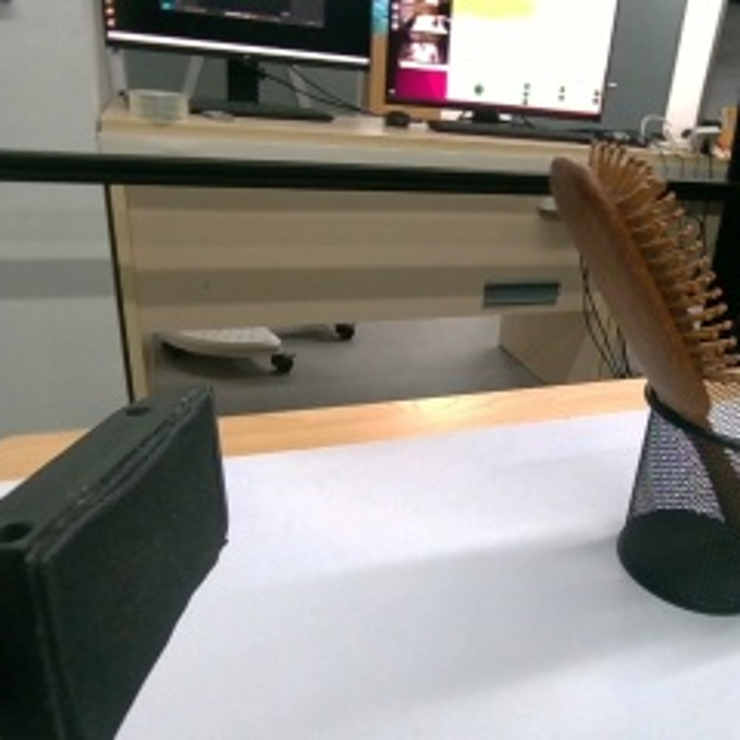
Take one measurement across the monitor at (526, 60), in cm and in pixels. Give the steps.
Real span ≈ 60.3 cm
Opposite edges: (386, 60), (608, 60)
Apparent span = 608 - 386 = 222 px
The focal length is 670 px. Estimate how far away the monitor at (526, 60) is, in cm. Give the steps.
Distance = focal length * real span / apparent span = 670 * 60.3 / 222 = 182.0 cm
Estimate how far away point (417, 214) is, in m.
1.486
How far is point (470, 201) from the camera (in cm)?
151.5
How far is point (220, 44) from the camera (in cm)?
155.8
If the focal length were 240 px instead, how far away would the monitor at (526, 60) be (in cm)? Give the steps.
Distance = focal length * real span / apparent span = 240 * 60.3 / 222 = 65.2 cm
